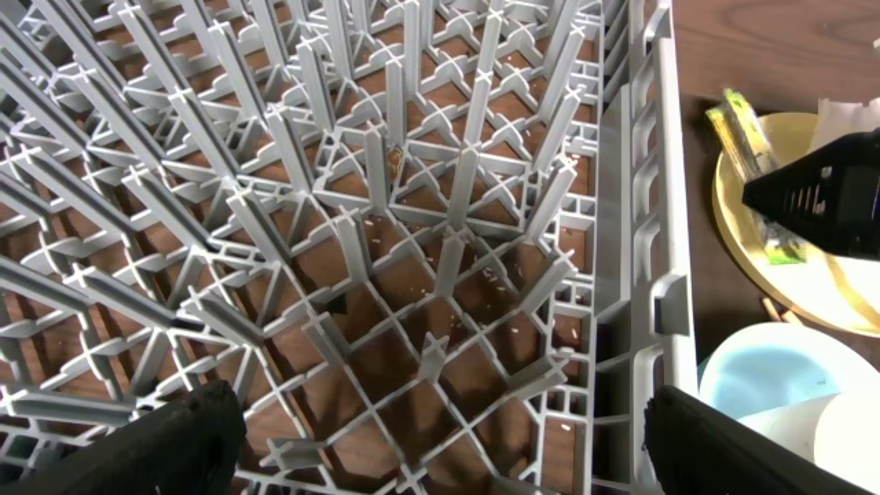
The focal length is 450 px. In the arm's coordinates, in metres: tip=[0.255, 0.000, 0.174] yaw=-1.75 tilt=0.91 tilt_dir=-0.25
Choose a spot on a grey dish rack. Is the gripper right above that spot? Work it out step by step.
Grey dish rack: pixel (414, 248)
Spot straight below the gripper: (414, 441)
Error right in the image ≈ -0.004 m
Error up in the image ≈ 0.113 m
Image right, in the arm's axes = (cos(yaw), sin(yaw)) = (cos(-1.75), sin(-1.75)) = (-0.178, -0.984)
Image up, in the arm's axes = (-sin(yaw), cos(yaw)) = (0.984, -0.178)
Move = error right · image right + error up · image up = -0.004 · (-0.178, -0.984) + 0.113 · (0.984, -0.178) = (0.112, -0.016) m
Target = tip + move = (0.255, 0.000) + (0.112, -0.016) = (0.367, -0.016) m
Length of the move = √(0.112² + (-0.016)²) = 0.113 m
Lined up (within 0.02 m)? 0.113 ≥ 0.02, so no
